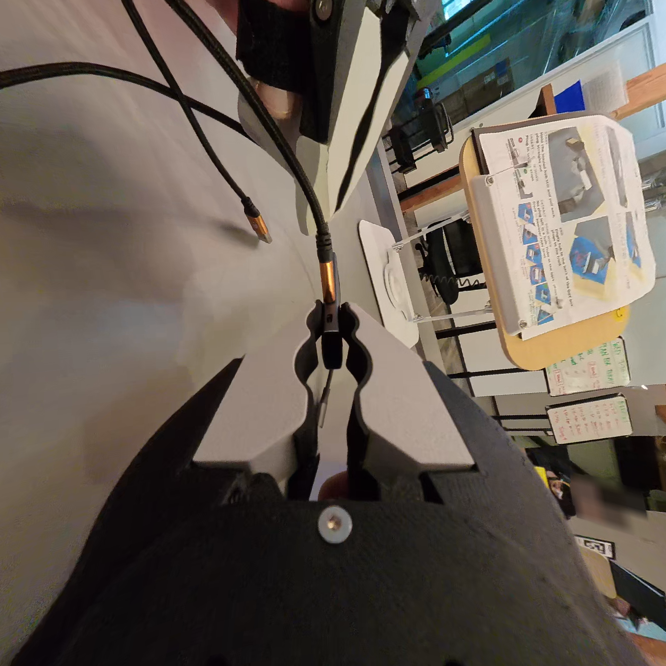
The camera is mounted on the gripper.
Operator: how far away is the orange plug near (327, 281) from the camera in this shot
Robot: ~13.3 centimeters
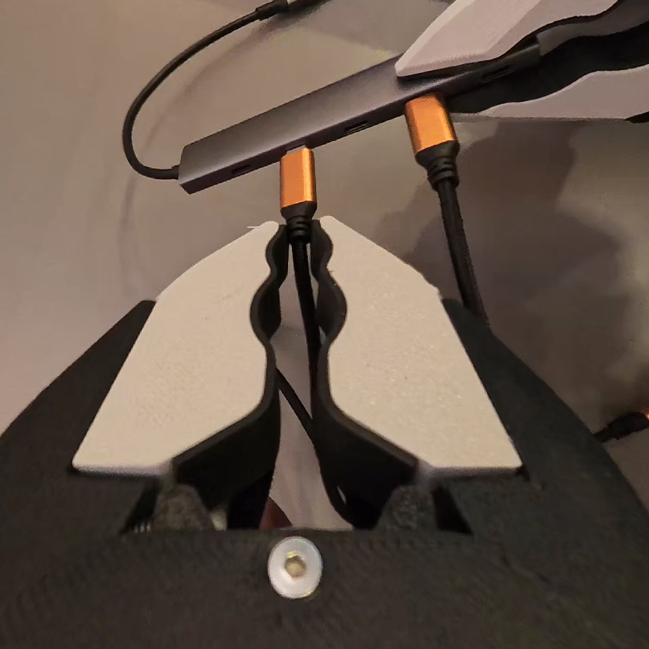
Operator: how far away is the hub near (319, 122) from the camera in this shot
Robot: ~13.5 centimeters
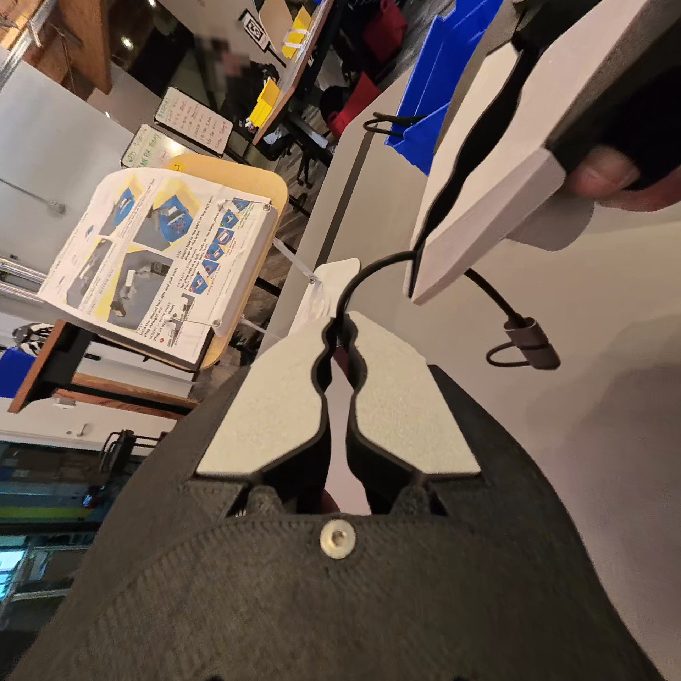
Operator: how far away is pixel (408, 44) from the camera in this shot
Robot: ~254.0 centimeters
